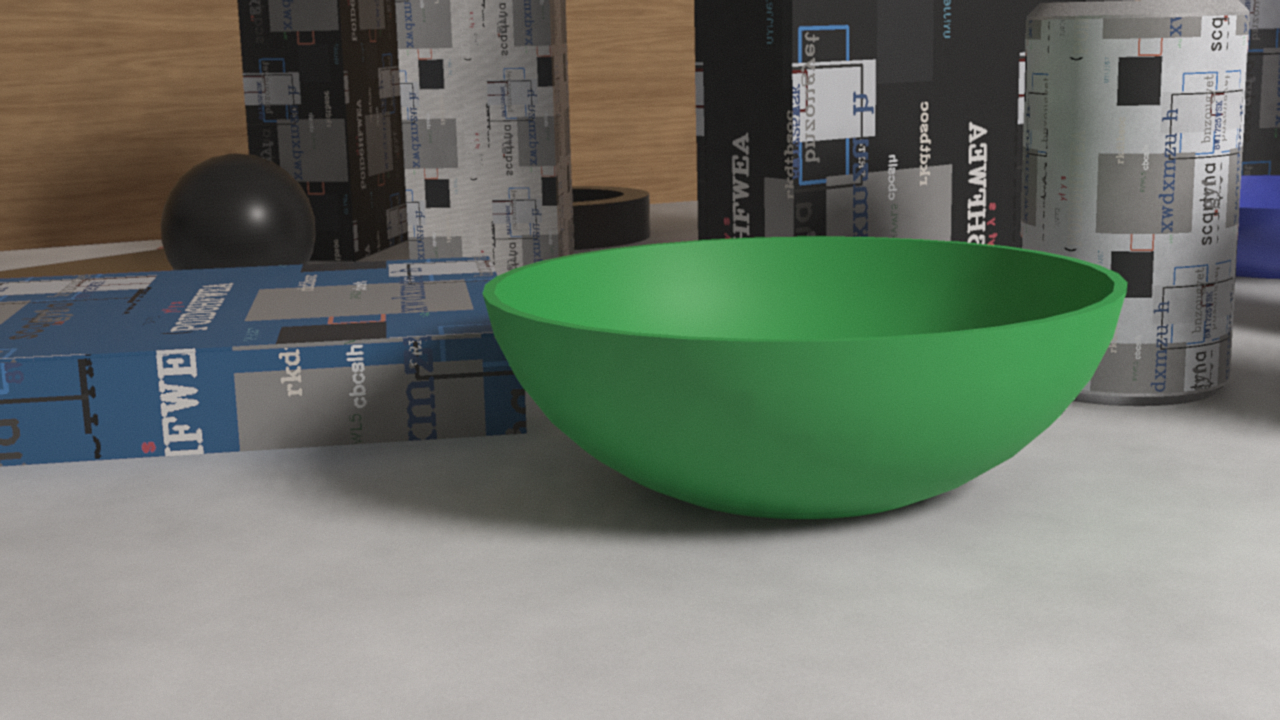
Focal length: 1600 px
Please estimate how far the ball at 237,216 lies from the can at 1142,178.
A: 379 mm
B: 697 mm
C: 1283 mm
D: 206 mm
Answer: A: 379 mm
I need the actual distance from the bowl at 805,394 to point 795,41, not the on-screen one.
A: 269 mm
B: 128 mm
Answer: A: 269 mm
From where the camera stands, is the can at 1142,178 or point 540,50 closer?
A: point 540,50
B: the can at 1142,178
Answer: B: the can at 1142,178
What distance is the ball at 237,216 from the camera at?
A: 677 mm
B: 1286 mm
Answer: A: 677 mm
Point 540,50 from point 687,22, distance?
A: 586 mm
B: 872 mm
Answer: A: 586 mm
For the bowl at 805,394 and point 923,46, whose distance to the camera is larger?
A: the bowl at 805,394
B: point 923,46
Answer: B: point 923,46
